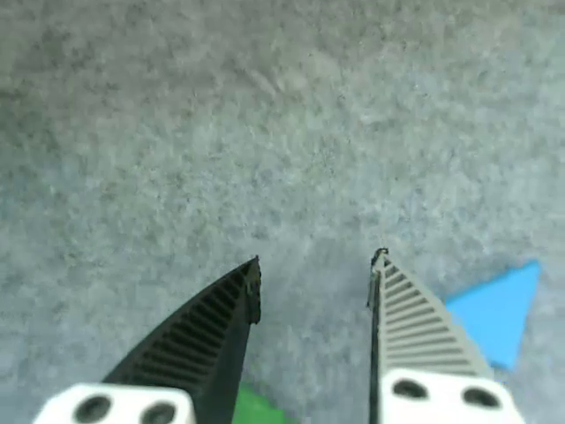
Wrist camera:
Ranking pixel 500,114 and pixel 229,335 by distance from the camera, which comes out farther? pixel 500,114
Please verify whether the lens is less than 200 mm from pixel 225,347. Yes
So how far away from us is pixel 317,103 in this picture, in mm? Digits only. 142
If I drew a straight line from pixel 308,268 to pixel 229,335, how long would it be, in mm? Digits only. 40
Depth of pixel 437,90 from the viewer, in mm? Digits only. 141
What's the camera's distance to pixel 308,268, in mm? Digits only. 131
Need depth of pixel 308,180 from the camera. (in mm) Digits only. 137
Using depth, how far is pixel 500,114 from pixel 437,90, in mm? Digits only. 22
